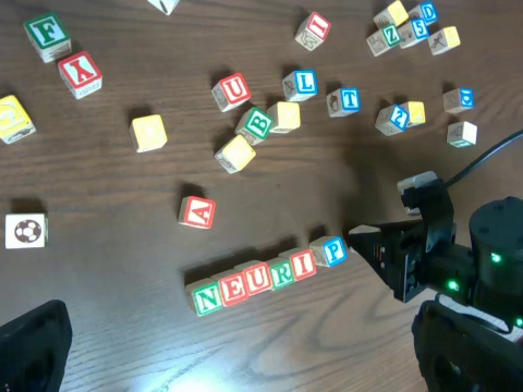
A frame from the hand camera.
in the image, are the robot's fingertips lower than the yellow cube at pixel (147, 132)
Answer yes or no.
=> Yes
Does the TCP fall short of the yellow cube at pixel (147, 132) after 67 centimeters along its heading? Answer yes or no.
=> No
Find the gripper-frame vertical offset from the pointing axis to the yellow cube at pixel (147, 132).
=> Down: 2.9 centimeters
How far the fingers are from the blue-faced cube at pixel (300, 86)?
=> 38.8 centimeters
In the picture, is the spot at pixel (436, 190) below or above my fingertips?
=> Above
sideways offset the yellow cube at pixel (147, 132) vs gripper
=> Left: 9.4 centimeters
